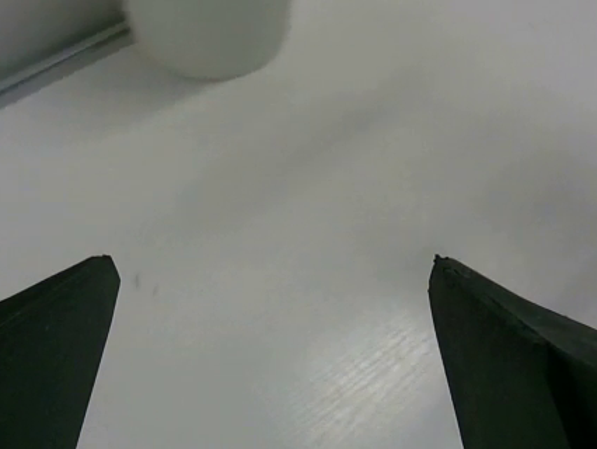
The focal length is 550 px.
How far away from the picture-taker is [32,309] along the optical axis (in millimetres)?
105

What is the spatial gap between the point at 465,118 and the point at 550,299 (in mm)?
182

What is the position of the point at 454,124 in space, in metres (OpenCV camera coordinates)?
(0.147, -0.095, 0.515)

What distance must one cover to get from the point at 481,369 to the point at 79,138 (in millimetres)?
450

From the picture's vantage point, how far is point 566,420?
0.077 meters

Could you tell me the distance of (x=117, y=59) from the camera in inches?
20.60

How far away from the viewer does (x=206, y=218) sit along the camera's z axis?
1.498ft

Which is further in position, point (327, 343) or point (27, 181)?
point (27, 181)

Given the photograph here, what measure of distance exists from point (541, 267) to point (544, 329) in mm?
399

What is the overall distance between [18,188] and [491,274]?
400 mm

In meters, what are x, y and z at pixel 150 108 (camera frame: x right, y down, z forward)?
(-0.136, -0.107, 0.501)

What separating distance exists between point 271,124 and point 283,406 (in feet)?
0.804

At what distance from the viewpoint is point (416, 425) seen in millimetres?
398

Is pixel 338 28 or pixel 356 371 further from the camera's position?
pixel 338 28

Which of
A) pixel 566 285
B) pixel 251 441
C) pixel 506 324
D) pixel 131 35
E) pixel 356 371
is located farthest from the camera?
pixel 131 35

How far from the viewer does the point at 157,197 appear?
1.516ft

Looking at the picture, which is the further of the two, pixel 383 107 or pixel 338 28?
pixel 338 28

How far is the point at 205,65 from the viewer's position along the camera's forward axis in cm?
50.1

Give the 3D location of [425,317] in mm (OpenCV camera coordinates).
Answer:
(99, 72, 432)

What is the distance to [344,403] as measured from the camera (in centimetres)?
40.1

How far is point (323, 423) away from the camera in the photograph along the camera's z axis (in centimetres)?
39.4

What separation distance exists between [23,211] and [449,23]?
0.453m

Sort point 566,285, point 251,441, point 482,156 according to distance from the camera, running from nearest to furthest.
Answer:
1. point 251,441
2. point 566,285
3. point 482,156
